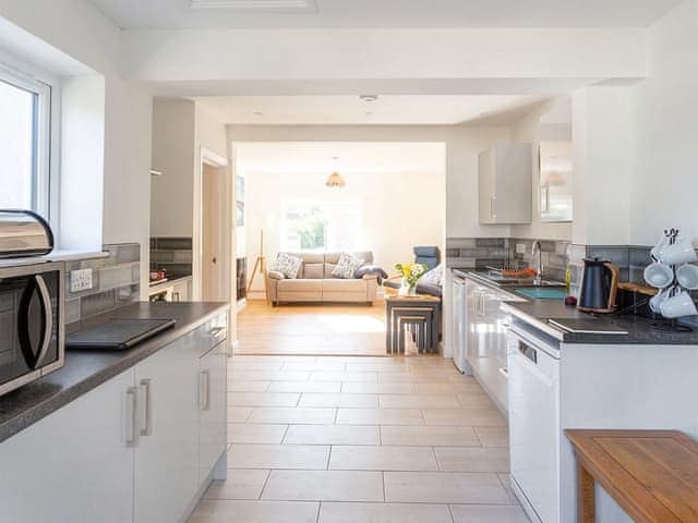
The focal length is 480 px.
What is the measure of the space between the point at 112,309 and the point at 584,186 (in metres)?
2.64

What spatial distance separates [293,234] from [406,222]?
2183mm

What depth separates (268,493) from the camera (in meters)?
2.32

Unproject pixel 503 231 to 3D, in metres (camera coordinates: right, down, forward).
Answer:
(1.56, -0.30, 4.86)

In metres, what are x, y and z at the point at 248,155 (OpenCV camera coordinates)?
(-1.42, -1.50, 6.75)

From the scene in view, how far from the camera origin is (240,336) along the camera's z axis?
19.1ft

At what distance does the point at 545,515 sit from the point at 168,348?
5.24 ft

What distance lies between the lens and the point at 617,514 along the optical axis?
1.71m

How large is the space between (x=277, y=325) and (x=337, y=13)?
474cm

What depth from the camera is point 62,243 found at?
2.38 meters

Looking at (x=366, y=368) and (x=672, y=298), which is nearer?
(x=672, y=298)

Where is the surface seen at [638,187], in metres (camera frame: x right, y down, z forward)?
(1.58, -0.40, 2.62)

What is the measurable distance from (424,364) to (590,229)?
231 cm

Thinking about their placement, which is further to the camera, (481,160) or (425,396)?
(481,160)

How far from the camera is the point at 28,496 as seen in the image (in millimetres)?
1038

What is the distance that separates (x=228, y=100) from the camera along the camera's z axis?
3986 mm

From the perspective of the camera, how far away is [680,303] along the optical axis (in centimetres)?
195

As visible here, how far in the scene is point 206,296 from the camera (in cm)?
489

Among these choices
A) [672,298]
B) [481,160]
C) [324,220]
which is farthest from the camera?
[324,220]

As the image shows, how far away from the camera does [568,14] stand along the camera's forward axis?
7.73 feet

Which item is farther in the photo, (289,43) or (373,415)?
(373,415)

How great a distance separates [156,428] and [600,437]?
1569 mm

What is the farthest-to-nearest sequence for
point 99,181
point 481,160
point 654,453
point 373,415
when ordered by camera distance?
point 481,160, point 373,415, point 99,181, point 654,453
